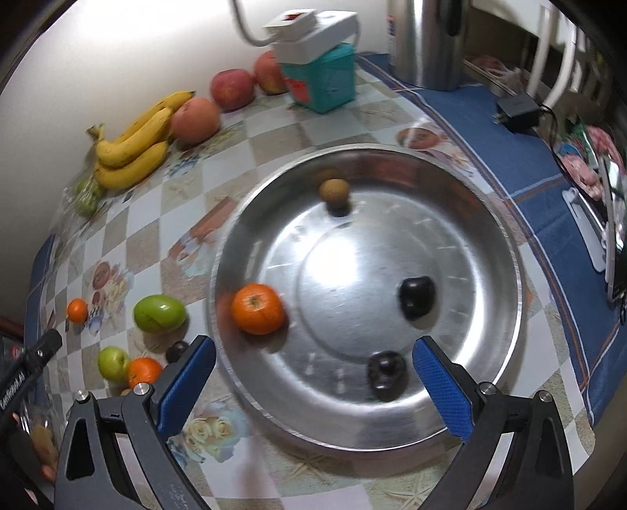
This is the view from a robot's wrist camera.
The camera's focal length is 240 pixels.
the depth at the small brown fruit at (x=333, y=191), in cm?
Roughly 18.5cm from the viewpoint.
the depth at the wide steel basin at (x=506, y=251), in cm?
Roughly 13.4cm from the viewpoint.
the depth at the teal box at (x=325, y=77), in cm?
Roughly 20.8cm from the viewpoint.
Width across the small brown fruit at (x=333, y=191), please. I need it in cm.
About 2.4cm.
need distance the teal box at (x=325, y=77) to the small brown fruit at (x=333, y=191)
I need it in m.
Just about 0.157m.
